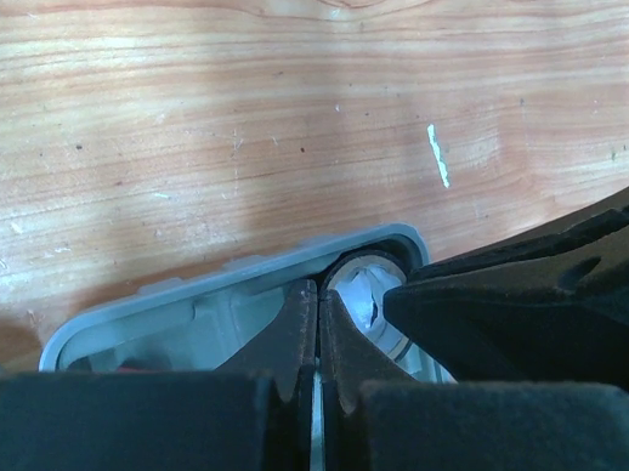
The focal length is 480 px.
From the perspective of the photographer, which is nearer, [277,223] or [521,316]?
[521,316]

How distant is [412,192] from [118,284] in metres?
0.107

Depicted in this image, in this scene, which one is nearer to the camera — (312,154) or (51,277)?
(51,277)

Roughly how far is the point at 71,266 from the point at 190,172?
0.044 meters

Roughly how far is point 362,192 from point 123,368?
97 millimetres

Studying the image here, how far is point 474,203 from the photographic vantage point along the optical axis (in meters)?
0.192

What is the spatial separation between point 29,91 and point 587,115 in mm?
218

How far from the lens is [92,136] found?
136 mm

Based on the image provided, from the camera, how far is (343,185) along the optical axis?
168 millimetres

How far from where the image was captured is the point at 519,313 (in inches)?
4.07

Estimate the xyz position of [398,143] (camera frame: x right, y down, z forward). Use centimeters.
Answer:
(3.1, -3.4, 17.5)

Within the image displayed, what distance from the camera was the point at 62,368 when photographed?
122mm

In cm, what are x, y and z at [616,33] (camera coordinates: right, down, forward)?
(13.8, -9.3, 21.4)

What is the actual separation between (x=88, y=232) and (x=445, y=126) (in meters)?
0.131

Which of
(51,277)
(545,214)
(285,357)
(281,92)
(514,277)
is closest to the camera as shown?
(285,357)

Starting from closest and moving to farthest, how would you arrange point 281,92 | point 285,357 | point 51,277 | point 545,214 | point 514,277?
point 285,357
point 514,277
point 51,277
point 281,92
point 545,214

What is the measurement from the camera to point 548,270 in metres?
0.107

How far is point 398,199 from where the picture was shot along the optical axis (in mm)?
178

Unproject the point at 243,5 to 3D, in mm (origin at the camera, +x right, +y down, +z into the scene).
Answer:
(-22, -72, 148)

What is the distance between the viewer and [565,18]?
200mm

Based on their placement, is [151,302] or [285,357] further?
[151,302]

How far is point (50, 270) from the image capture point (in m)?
0.135

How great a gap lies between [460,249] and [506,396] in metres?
0.165
